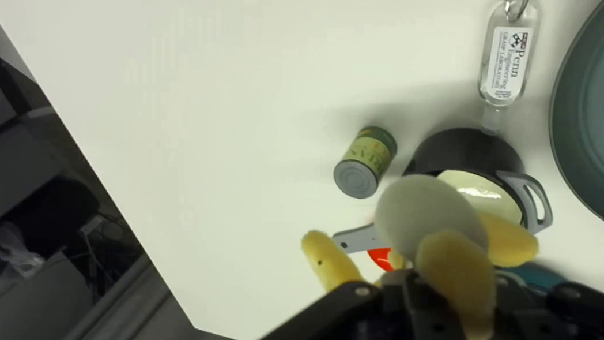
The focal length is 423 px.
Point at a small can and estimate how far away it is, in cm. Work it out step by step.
Location: (366, 161)
Endpoints: (347, 195), (382, 128)
Span in the image = √((382 − 347)² + (195 − 128)²) = 76 px
Actual span ≈ 7.2 cm
Depth = focal length × actual span / span in the image = 423 × 7.2 / 76 = 40.1 cm
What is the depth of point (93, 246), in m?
2.660
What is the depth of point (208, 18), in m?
0.398
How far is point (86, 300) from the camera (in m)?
2.752
